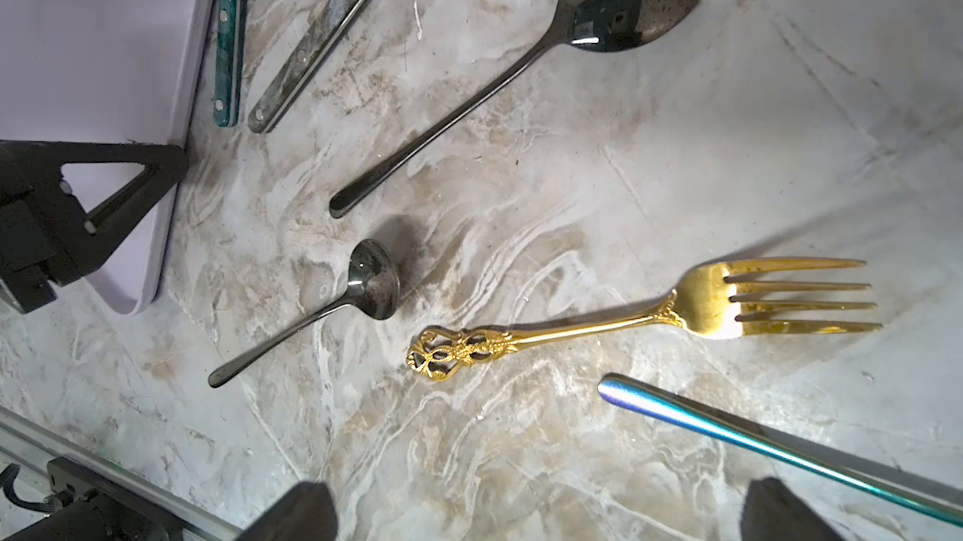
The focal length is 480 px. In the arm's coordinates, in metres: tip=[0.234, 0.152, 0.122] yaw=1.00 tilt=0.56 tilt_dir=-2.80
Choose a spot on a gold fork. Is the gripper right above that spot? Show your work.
Gold fork: pixel (696, 306)
Going straight down, the gripper lands at: (669, 333)
Offset right in the image ~ 0.010 m
Offset up in the image ~ 0.011 m
Image right, in the arm's axes = (cos(yaw), sin(yaw)) = (cos(1.00), sin(1.00)) = (0.540, 0.841)
Image up, in the arm's axes = (-sin(yaw), cos(yaw)) = (-0.841, 0.540)
Move = offset right * image right + offset up * image up = 0.010 * (0.540, 0.841) + 0.011 * (-0.841, 0.540) = (-0.004, 0.014) m
New position = tip + move = (0.234, 0.152) + (-0.004, 0.014) = (0.230, 0.166) m
Distance to move = sqrt((-0.004)**2 + 0.014**2) = 0.015 m
Lined up (within 0.02 m)? 0.015 < 0.02, so yes
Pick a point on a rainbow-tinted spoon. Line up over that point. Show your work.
Rainbow-tinted spoon: pixel (831, 462)
Going straight down, the gripper lands at: (669, 333)
Offset right in the image ~ 0.059 m
Offset up in the image ~ -0.037 m
Image right, in the arm's axes = (cos(yaw), sin(yaw)) = (cos(1.00), sin(1.00)) = (0.540, 0.841)
Image up, in the arm's axes = (-sin(yaw), cos(yaw)) = (-0.841, 0.540)
Move = offset right * image right + offset up * image up = 0.059 * (0.540, 0.841) + (-0.037) * (-0.841, 0.540) = (0.063, 0.030) m
New position = tip + move = (0.234, 0.152) + (0.063, 0.030) = (0.297, 0.182) m
Distance to move = sqrt(0.063**2 + 0.030**2) = 0.070 m
Already lined up (within 0.02 m)? 0.070 >= 0.02, so no
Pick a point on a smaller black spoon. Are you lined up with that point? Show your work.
Smaller black spoon: pixel (369, 278)
Going straight down, the gripper lands at: (669, 333)
Offset right in the image ~ -0.137 m
Offset up in the image ~ 0.010 m
Image right, in the arm's axes = (cos(yaw), sin(yaw)) = (cos(1.00), sin(1.00)) = (0.540, 0.841)
Image up, in the arm's axes = (-sin(yaw), cos(yaw)) = (-0.841, 0.540)
Move = offset right * image right + offset up * image up = -0.137 * (0.540, 0.841) + 0.010 * (-0.841, 0.540) = (-0.082, -0.110) m
New position = tip + move = (0.234, 0.152) + (-0.082, -0.110) = (0.152, 0.042) m
Distance to move = sqrt((-0.082)**2 + (-0.110)**2) = 0.137 m
Lined up (within 0.02 m)? 0.137 >= 0.02, so no
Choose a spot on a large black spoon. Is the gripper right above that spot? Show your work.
Large black spoon: pixel (579, 25)
Going straight down, the gripper lands at: (669, 333)
Offset right in the image ~ -0.037 m
Offset up in the image ~ 0.112 m
Image right, in the arm's axes = (cos(yaw), sin(yaw)) = (cos(1.00), sin(1.00)) = (0.540, 0.841)
Image up, in the arm's axes = (-sin(yaw), cos(yaw)) = (-0.841, 0.540)
Move = offset right * image right + offset up * image up = -0.037 * (0.540, 0.841) + 0.112 * (-0.841, 0.540) = (-0.114, 0.029) m
New position = tip + move = (0.234, 0.152) + (-0.114, 0.029) = (0.120, 0.181) m
Distance to move = sqrt((-0.114)**2 + 0.029**2) = 0.118 m
Lined up (within 0.02 m)? 0.118 >= 0.02, so no
